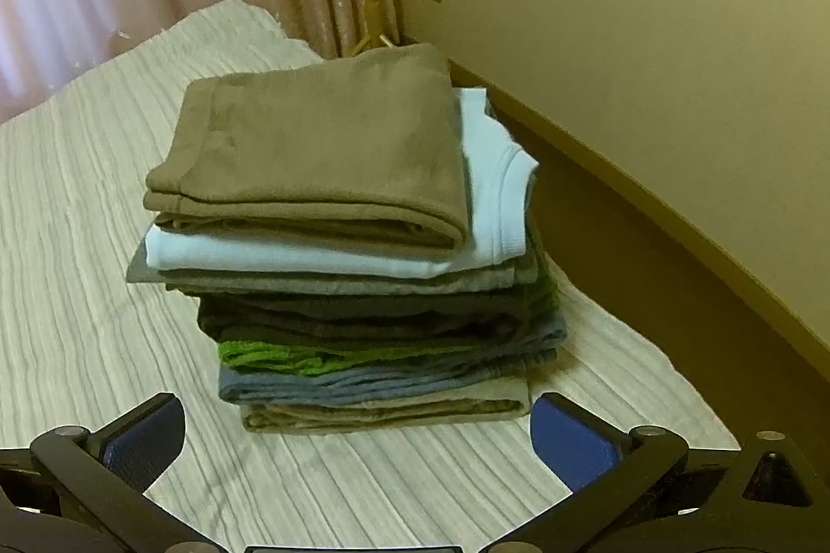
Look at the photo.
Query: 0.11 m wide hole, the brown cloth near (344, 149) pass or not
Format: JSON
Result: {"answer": false}
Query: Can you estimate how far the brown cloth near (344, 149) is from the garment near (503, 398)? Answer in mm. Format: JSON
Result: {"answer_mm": 261}
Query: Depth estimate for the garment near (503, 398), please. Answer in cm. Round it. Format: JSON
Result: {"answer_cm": 47}
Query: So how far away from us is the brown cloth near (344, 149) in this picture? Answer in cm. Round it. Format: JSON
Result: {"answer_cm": 36}
